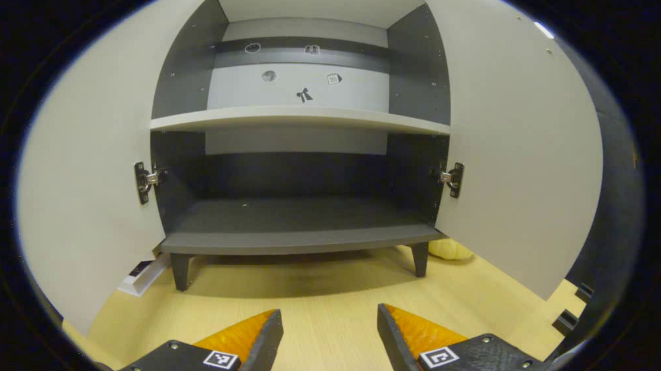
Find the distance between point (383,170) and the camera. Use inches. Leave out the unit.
22.4
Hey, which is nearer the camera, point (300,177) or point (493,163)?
point (493,163)
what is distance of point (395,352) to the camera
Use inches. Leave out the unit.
2.9
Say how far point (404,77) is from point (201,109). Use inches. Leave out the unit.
20.7
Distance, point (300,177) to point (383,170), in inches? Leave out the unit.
9.0
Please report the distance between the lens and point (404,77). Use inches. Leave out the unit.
18.1
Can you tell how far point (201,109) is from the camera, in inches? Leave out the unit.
16.8
